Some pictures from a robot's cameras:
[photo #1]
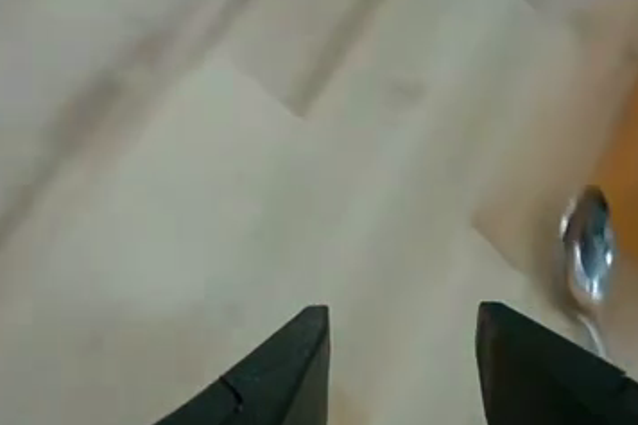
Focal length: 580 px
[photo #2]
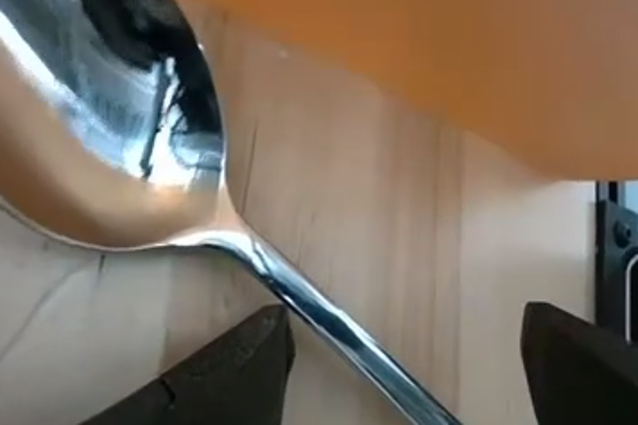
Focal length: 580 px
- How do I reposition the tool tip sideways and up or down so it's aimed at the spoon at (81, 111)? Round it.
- 5cm to the left, 4cm up
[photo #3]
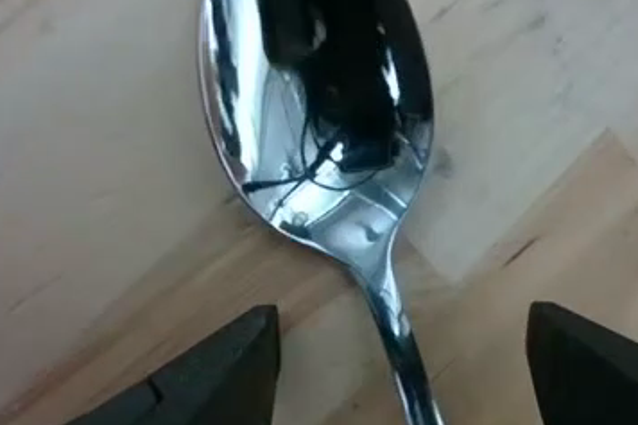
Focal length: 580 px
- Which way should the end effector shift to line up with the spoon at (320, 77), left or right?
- left
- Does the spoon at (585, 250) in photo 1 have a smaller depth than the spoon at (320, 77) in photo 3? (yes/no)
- no
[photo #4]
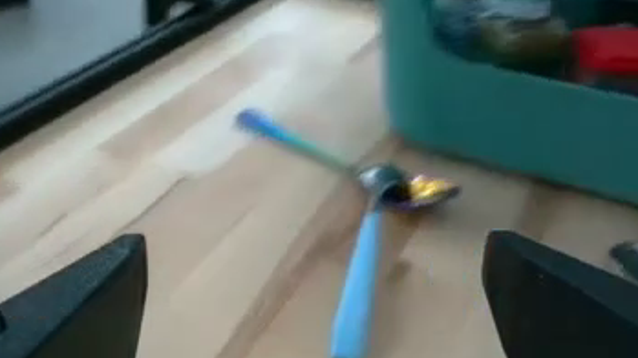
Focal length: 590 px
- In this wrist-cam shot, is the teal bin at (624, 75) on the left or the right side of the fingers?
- right
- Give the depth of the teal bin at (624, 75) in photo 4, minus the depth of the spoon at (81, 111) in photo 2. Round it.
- 24cm
